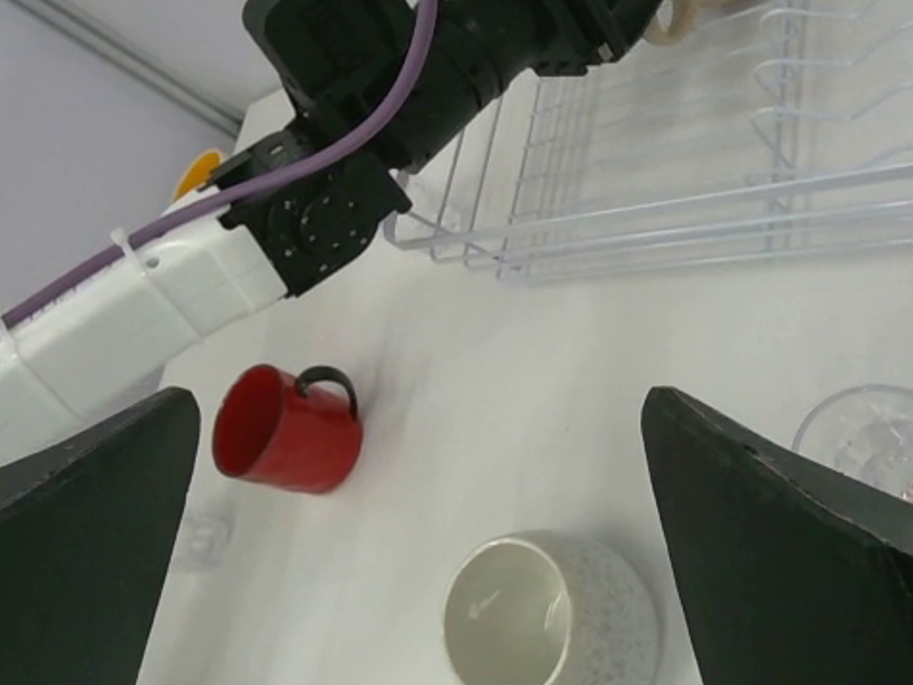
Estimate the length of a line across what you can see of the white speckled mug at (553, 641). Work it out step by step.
Actual span ≈ 10.2 cm
Endpoints: (445, 641), (656, 641)
Span in the image = 656 - 445 = 211 px
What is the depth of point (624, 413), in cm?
44.9
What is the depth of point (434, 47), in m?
0.362
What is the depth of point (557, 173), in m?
0.566
